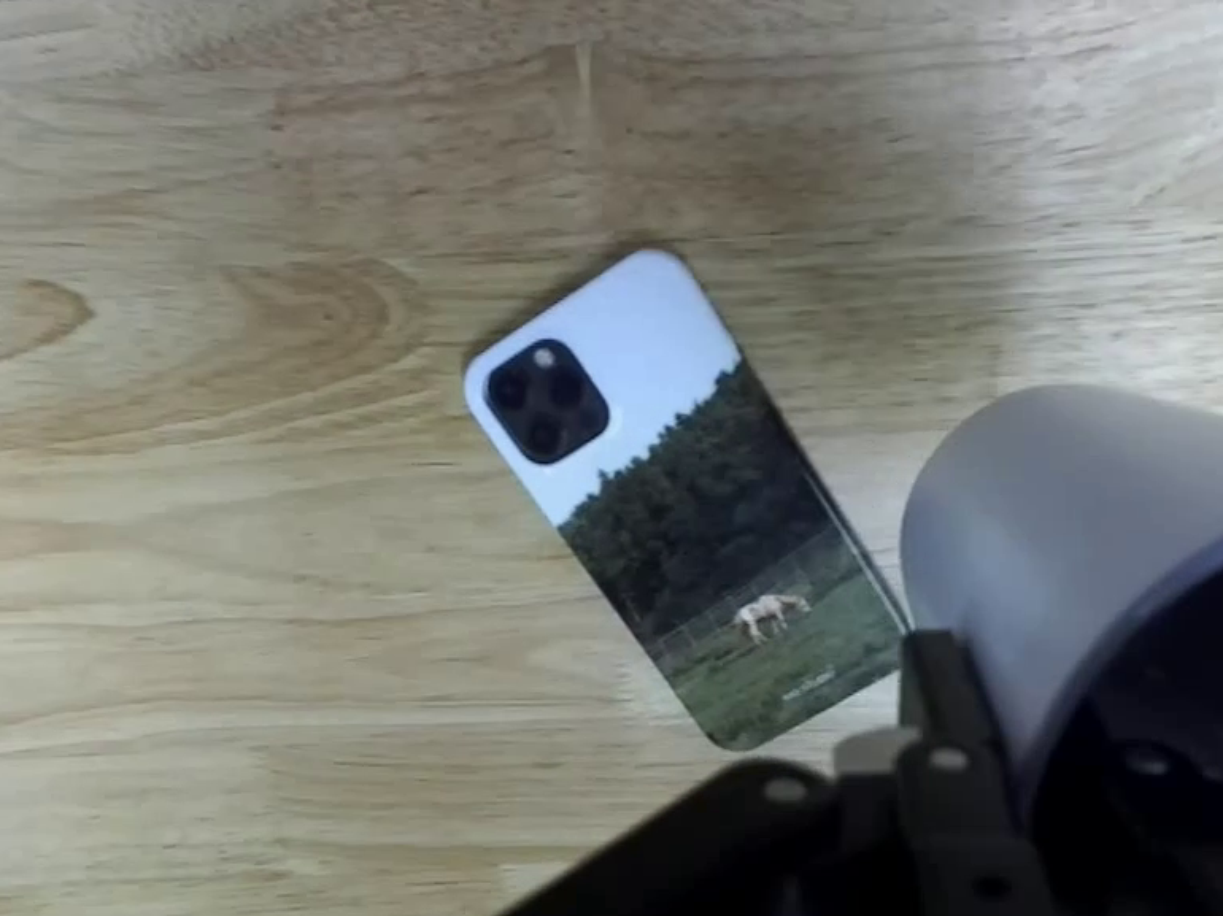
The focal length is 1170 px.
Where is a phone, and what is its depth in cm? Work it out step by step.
Position in the image: (618, 402)
Opposite edges: (556, 305), (825, 709)
Size in the image = √((825 - 556)² + (709 - 305)²) = 485 px
Physical size ≈ 15.0 cm
Distance = focal length × physical size / size in the image = 1170 × 15.0 / 485 = 36.2 cm
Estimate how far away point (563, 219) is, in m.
0.324
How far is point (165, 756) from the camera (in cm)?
38.7
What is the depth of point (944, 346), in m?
0.337
